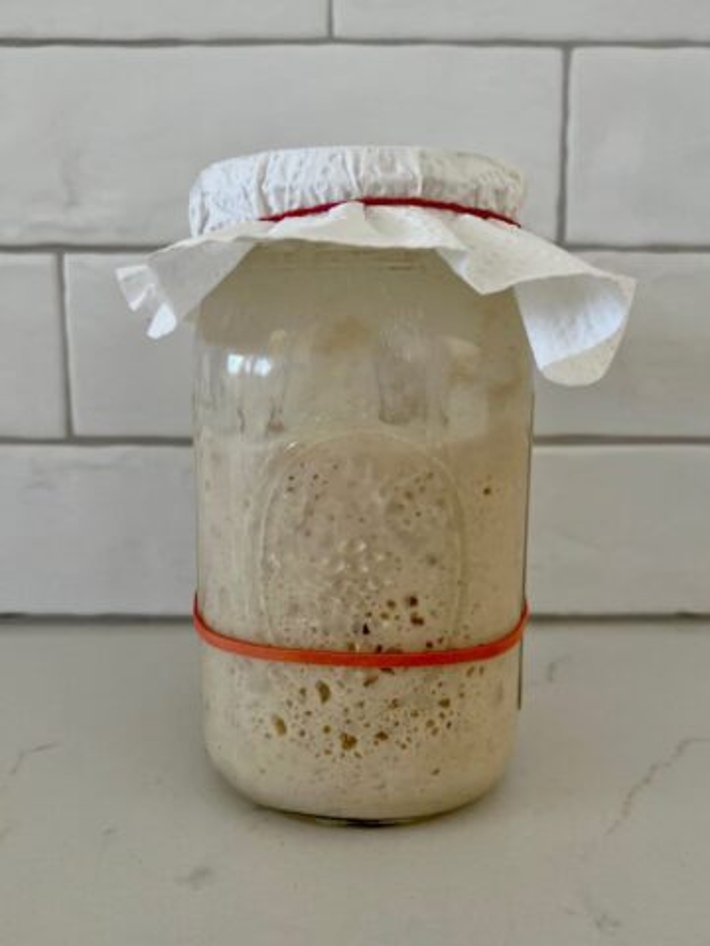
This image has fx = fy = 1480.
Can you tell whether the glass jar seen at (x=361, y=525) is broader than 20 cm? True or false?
False.
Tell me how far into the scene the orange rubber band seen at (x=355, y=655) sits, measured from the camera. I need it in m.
About 0.426 m from the camera.
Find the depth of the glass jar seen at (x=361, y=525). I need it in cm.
Maybe 42.4 cm.
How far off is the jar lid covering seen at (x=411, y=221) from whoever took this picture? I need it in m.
About 0.404 m.
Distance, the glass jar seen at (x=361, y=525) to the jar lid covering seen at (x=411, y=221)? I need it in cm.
Looks like 8.7 cm.
